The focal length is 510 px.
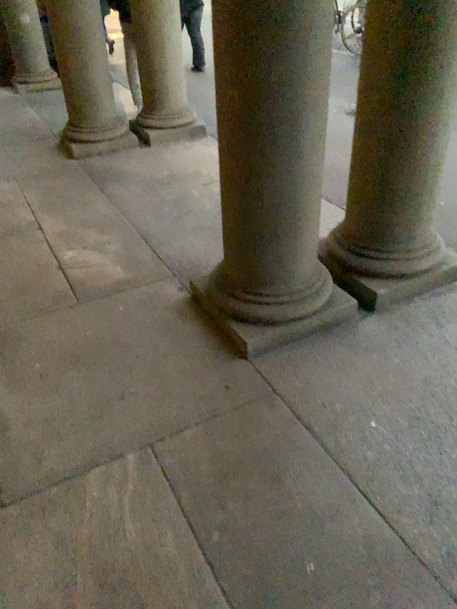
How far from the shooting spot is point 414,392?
75.6 inches

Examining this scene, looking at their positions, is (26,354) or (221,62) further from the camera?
(26,354)

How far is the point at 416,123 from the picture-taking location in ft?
6.84

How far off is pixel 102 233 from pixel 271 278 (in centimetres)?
144

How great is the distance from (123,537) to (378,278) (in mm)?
1582

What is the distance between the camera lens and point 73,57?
4035 millimetres

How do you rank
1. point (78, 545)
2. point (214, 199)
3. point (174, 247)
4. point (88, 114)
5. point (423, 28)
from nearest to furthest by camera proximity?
point (78, 545)
point (423, 28)
point (174, 247)
point (214, 199)
point (88, 114)

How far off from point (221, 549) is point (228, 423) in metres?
0.46

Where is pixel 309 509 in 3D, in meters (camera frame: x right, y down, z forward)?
(0.25, 0.64, 1.52)

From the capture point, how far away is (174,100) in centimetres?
453

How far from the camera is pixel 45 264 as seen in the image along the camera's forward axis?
282 cm

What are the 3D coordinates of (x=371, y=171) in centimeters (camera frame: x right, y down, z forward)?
(64, -56, 224)

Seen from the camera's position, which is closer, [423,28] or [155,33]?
[423,28]

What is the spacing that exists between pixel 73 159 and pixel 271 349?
297 cm

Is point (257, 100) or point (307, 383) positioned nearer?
point (257, 100)

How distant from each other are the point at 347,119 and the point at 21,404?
5.90 feet

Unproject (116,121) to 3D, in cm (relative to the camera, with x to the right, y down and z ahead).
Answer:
(-97, -155, 445)

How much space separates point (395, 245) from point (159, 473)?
4.86ft

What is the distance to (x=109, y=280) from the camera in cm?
265

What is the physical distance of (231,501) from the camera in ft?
5.09

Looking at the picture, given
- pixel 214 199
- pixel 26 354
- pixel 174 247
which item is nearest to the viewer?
pixel 26 354

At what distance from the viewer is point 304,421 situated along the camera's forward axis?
1.81m

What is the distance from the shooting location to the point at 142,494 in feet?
5.19
